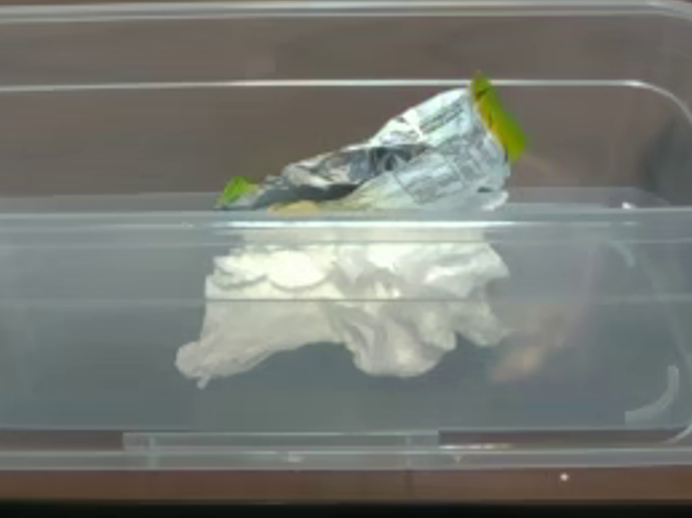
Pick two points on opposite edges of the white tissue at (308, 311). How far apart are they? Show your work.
Actual span ≈ 8.0 cm
Edges: (207, 315), (488, 305)
Span in pixels = √((488 - 207)² + (315 - 305)²) = 281 px
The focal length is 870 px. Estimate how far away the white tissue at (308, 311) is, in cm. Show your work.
Distance from the camera = focal length × actual span / span in pixels = 870 × 8.0 / 281 = 24.8 cm
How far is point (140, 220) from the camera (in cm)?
22.7
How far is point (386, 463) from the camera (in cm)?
28.3
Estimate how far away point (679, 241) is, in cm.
22.4
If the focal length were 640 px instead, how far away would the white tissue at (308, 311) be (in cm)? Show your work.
Distance from the camera = focal length × actual span / span in pixels = 640 × 8.0 / 281 = 18.2 cm
